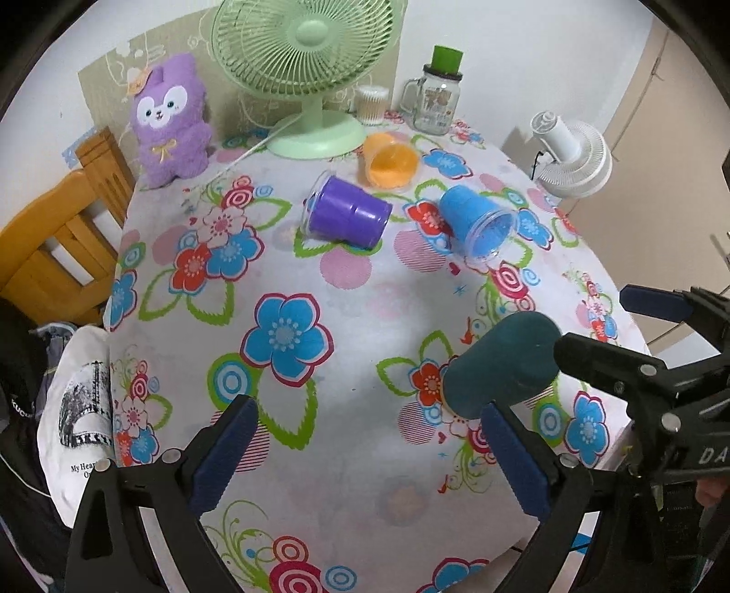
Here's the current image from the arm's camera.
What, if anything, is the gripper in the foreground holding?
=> The gripper does not appear to be holding anything.
So is the dark teal cup @ x=502, y=365 further from the camera than 22 centimetres, would you say? Return JSON.
=> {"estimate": false}
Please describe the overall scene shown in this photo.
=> A table with a colorful floral covering holds several cups in different colors, a purple plush toy, a glass jar with a green lid and a pale green fan. A smaller white fan is at the right, and part of a wooden chair and some dark clothing are visible at the left. Black gripper parts extend into the view from the lower and right edges.
Which has the lower depth value, the blue cup @ x=479, y=224 or the surface at x=285, y=144? Return JSON.
=> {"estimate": "blue cup @ x=479, y=224"}
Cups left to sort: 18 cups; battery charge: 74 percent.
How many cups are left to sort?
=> There are 18 cups left to sort.
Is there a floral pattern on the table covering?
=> Yes, there is.
Give the depth of the orange cup @ x=390, y=160 relative to the camera. Use cm. Return JSON.
=> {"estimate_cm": 35.3}
